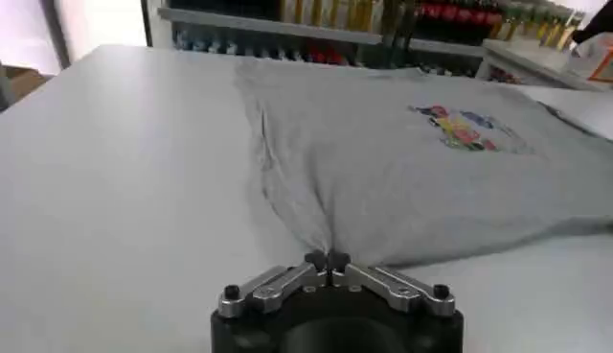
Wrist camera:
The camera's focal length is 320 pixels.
* **the grey cloth near <402, 163> camera range:** 35.0 centimetres
* **deeper object, the surface at <597, 257> vs the surface at <508, 105>:** The surface at <508, 105>
* **lens-to-surface at <147, 81> distance:** 45.4 centimetres
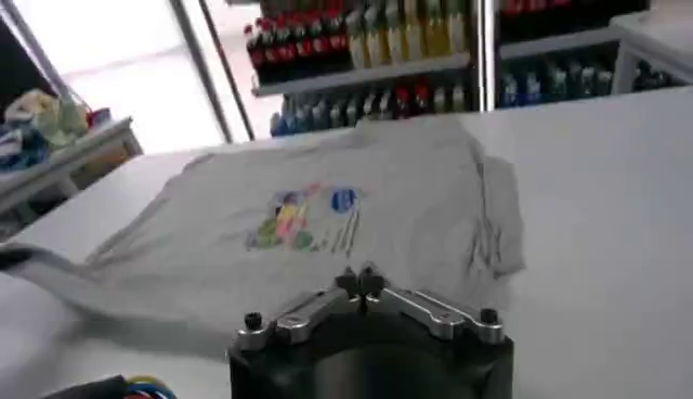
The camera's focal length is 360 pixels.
* **the shirt near <326, 217> camera range:** 50.9 centimetres
* **deeper object, the surface at <196, 352> vs the surface at <322, 43>:** The surface at <322, 43>
* **lens-to-surface at <127, 271> distance:** 49.9 centimetres
